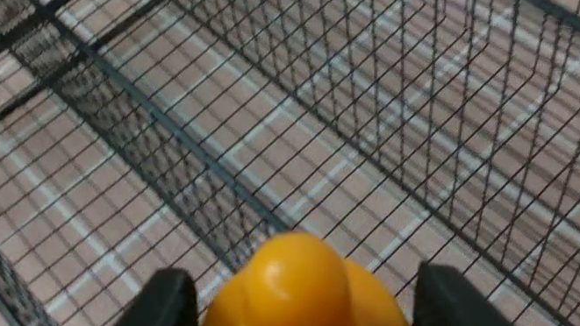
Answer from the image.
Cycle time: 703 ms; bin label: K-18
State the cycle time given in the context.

The cycle time is 703 ms.

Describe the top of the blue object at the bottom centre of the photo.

The object at the bottom centre is orange, not blue, and its top is rounded.

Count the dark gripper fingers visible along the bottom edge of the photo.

Two fingers

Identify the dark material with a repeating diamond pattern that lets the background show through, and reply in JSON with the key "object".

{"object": "wire mesh"}

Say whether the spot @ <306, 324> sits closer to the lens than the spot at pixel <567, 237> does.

Yes.

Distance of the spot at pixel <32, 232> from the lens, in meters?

0.41

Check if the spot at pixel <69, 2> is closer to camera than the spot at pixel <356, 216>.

No.

